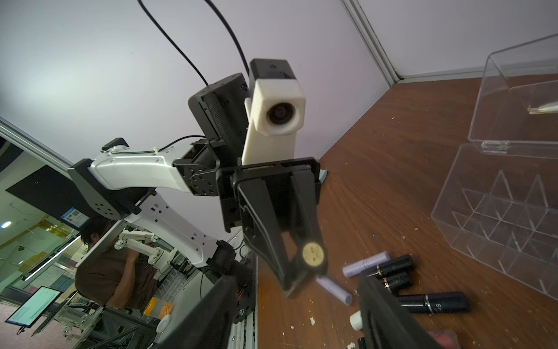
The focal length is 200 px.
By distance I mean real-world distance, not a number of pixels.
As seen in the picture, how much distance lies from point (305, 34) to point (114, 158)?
61.9 centimetres

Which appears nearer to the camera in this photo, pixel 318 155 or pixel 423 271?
pixel 423 271

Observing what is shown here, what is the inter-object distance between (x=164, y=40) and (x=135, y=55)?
0.10 meters

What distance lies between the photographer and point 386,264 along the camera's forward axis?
1.015 feet

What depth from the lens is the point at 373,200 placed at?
1.443 ft

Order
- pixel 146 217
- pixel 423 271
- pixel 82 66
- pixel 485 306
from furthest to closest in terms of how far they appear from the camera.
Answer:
pixel 82 66 > pixel 146 217 > pixel 423 271 > pixel 485 306

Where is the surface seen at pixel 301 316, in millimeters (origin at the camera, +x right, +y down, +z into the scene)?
(26, 259, 381)

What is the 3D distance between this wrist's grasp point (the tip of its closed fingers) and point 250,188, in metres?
0.09

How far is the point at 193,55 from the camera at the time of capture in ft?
1.99

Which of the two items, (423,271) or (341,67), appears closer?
(423,271)

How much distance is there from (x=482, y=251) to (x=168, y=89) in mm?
804

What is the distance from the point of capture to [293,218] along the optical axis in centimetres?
17.8

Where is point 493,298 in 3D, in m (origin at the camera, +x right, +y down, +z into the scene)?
(0.229, 0.128, 0.215)

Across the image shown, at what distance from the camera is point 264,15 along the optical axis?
0.60 m

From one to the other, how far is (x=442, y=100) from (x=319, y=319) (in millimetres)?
550

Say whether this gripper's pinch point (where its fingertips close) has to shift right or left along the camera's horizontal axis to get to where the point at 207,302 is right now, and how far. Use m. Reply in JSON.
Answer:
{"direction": "left", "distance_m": 0.032}

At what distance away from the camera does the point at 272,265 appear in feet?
0.48

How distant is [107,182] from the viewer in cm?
33.4

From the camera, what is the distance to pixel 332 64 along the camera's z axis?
2.236ft

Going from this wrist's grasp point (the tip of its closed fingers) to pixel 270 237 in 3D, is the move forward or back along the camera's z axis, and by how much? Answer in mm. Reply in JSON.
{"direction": "forward", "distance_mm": 48}

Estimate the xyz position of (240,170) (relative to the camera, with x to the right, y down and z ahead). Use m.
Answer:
(-0.043, -0.004, 0.178)

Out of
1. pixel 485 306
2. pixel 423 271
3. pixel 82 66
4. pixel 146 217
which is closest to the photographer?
pixel 485 306

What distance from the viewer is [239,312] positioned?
0.49 m

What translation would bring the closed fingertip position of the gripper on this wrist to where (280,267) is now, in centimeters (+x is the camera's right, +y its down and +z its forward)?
(-0.5, 0.9, 3.8)

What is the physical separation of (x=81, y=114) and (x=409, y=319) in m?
0.90

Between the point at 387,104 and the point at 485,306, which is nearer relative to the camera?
the point at 485,306

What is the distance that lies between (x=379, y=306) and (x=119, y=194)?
1.467 feet
